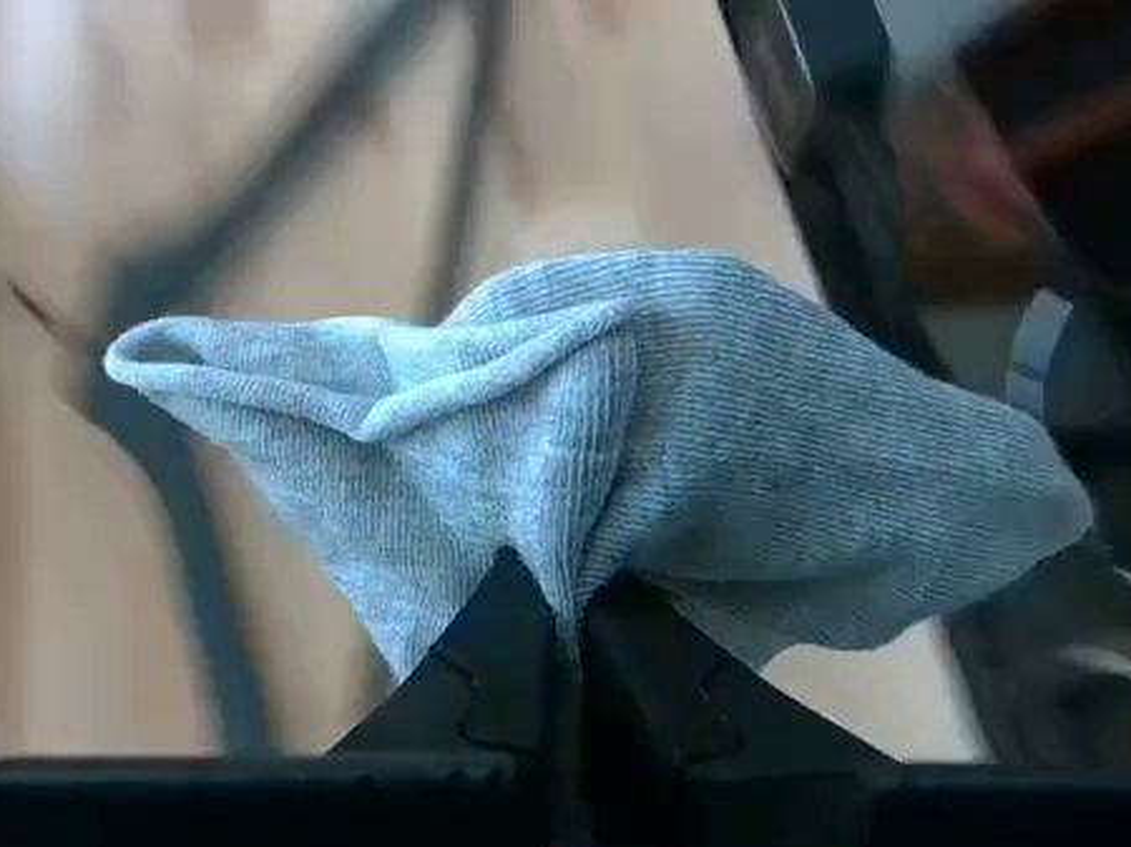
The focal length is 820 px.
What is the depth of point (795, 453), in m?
0.100
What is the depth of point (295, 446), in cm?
11.0
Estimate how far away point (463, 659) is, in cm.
7.3
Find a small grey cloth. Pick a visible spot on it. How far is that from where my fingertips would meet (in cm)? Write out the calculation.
Where the fingertips would meet: at (550, 601), depth ≈ 11.0 cm
Small grey cloth: at (639, 423), depth ≈ 9.6 cm
Ahead = object depth − fingertip depth = 9.6 − 11.0 = -1.4 cm
Right of the fingertips ≈ 0.9 cm
Down from the fingertips ≈ -2.3 cm
Distance = √(ahead² + right² + down²) = √((-1.4)² + 0.9² + (-2.3)²) = 2.8 cm
